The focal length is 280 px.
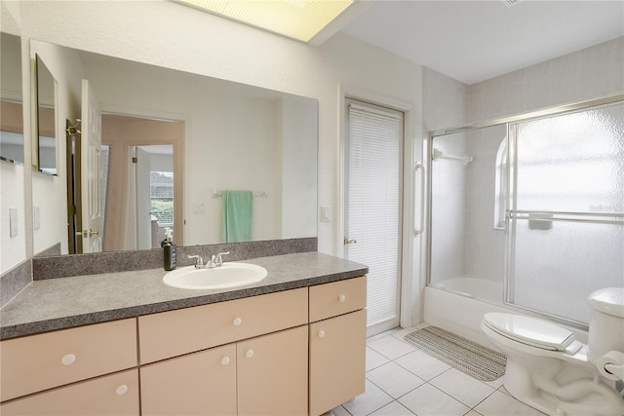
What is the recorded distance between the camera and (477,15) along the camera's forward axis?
191 centimetres

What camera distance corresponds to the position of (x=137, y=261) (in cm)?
142

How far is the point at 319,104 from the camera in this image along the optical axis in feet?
6.54

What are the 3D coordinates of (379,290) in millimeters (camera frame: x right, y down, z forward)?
(613, 749, 2533)

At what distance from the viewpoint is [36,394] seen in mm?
844

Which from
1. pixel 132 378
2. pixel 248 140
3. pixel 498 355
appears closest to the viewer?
pixel 132 378

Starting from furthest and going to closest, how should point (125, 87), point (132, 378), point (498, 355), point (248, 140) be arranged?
point (498, 355), point (248, 140), point (125, 87), point (132, 378)

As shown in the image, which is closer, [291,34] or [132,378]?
[132,378]

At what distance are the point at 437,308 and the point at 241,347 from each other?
211cm

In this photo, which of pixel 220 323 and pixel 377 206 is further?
pixel 377 206

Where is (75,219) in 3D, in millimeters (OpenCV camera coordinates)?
(-1101, 54, 1305)

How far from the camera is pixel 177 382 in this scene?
1.06 metres

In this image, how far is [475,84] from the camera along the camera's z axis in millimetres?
3096

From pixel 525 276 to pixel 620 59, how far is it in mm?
1818

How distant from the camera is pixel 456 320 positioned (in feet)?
8.13

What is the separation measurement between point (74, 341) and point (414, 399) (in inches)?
69.7

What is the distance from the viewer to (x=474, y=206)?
10.1 ft

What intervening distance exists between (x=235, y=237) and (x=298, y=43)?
135cm

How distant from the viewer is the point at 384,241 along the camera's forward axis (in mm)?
2545

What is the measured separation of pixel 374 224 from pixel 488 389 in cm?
135

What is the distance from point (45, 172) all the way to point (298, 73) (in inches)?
58.0

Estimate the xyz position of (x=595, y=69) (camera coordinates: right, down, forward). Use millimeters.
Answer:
(2310, -1129, 2285)
